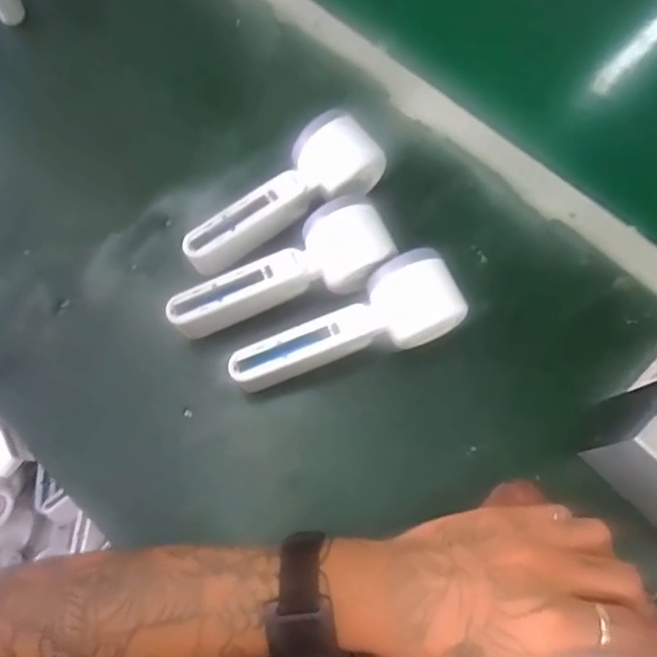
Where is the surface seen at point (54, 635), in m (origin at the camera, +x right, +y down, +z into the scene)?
(-0.139, 0.156, 0.275)

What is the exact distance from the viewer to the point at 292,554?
298 millimetres

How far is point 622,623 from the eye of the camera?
26.8 cm

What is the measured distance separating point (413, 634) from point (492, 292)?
0.246m

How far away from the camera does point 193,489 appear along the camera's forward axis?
37.8 centimetres

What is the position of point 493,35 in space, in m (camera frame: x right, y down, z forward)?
(0.256, -0.453, 0.837)

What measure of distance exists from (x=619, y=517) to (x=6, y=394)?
1.447 feet

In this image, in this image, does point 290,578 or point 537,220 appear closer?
point 290,578

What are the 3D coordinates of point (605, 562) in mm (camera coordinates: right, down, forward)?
(143, 121, 279)

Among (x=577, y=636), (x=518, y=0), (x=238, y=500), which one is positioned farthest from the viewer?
(x=518, y=0)

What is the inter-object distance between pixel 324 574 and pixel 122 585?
0.109m

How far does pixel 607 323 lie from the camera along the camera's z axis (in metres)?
0.401

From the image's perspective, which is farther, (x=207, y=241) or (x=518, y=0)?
(x=518, y=0)

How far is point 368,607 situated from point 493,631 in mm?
61

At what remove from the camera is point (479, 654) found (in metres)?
0.257

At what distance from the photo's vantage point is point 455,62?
85.7 centimetres

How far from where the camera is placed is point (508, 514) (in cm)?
30.1

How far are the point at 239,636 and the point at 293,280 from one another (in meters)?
0.222

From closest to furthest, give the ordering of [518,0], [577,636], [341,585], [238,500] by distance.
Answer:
[577,636]
[341,585]
[238,500]
[518,0]

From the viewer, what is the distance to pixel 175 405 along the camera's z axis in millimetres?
393

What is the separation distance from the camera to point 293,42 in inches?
18.91

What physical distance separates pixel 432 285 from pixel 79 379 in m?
0.261

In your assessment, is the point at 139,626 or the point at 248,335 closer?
the point at 139,626
